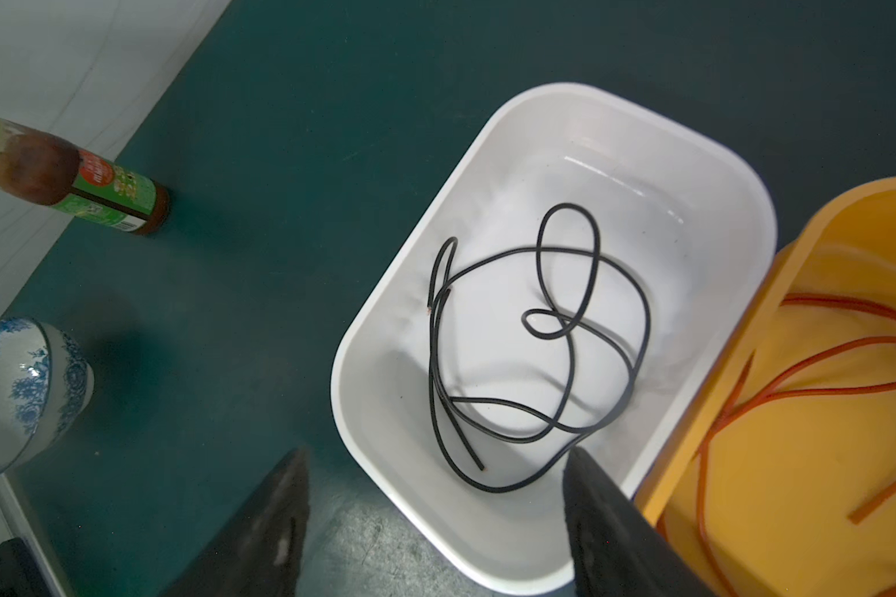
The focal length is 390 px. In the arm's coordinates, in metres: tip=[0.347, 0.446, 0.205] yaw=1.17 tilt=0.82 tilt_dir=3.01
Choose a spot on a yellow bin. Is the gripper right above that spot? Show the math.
Yellow bin: pixel (805, 458)
Spot straight below the gripper: (504, 413)
Gap right in the image ≈ 0.165 m
Gap up in the image ≈ -0.022 m
Image right, in the arm's axes = (cos(yaw), sin(yaw)) = (cos(1.17), sin(1.17)) = (0.390, 0.921)
Image up, in the arm's axes = (-sin(yaw), cos(yaw)) = (-0.921, 0.390)
Move = gap right · image right + gap up · image up = 0.165 · (0.390, 0.921) + (-0.022) · (-0.921, 0.390) = (0.085, 0.143) m
New position = tip + move = (0.347, 0.446) + (0.085, 0.143) = (0.432, 0.589) m
Length of the move = √(0.085² + 0.143²) = 0.166 m
Lined up (within 0.02 m)? 0.166 ≥ 0.02, so no
